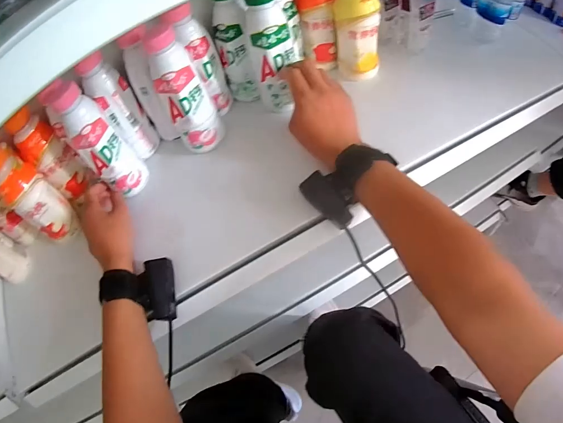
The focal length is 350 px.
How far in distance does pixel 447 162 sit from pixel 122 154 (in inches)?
18.28

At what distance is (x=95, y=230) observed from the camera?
1.321 ft

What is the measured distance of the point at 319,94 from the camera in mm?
397

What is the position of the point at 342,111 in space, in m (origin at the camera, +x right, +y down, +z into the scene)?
(0.072, -0.123, 0.403)

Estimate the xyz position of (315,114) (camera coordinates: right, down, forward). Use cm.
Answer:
(3.8, -11.6, 40.1)

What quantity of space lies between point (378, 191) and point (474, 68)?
45.2 cm

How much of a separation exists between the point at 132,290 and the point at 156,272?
3.6 centimetres

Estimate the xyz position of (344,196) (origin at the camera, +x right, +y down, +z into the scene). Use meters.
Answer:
(0.069, -0.017, 0.377)

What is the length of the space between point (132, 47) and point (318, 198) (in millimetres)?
314

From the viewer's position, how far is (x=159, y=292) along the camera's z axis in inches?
14.20

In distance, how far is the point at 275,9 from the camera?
0.39 meters

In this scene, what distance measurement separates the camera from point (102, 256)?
38.9 cm

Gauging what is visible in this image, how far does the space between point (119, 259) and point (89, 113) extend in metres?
0.18

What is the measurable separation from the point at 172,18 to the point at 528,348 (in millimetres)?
510

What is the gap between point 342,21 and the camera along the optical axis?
1.451 ft

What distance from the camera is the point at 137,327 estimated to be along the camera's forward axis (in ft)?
1.09

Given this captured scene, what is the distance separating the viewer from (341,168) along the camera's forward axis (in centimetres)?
37.2

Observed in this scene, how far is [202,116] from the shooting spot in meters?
0.44
